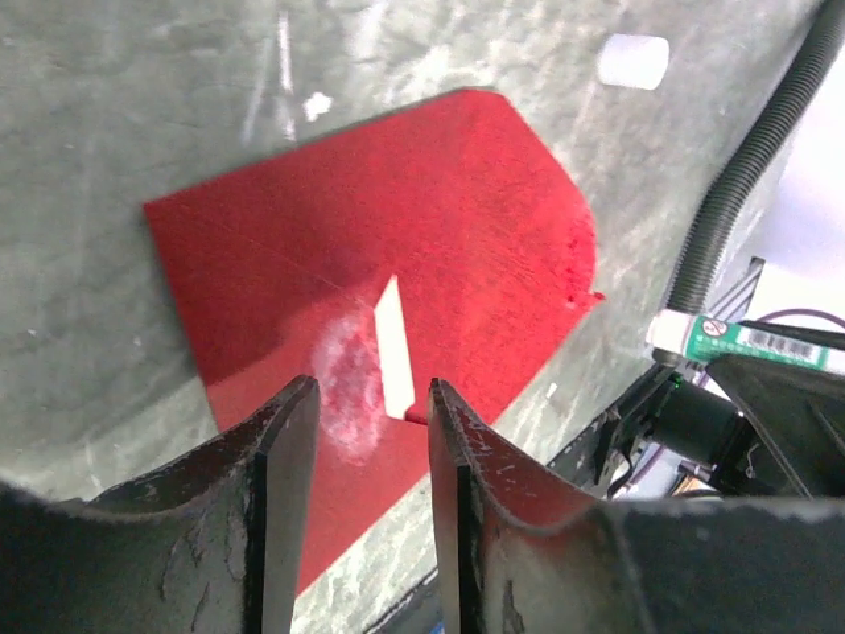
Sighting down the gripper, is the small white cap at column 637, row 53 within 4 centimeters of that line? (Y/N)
N
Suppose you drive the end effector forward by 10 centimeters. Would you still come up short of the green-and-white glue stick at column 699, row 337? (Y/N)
N
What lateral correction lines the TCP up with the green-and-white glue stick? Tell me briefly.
About 13.3 centimeters right.
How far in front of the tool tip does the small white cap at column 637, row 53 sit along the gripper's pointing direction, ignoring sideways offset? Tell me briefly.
Around 14.4 centimeters forward.
